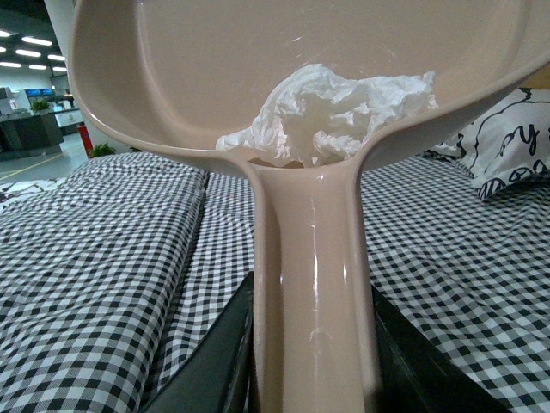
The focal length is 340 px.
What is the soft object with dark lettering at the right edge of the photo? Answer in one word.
Pillow
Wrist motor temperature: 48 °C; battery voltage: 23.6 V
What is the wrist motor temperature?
48 °C
Any idea how far pixel (433, 197) is from pixel (502, 37)? (Unit: cm) No need to be exact. Reply in plain English.
Measured point to point, pixel (433, 197) and pixel (502, 37) are 74 cm apart.
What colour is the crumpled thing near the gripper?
The crumpled thing is white.
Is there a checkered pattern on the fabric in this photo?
Yes, the fabric has a checkered pattern.
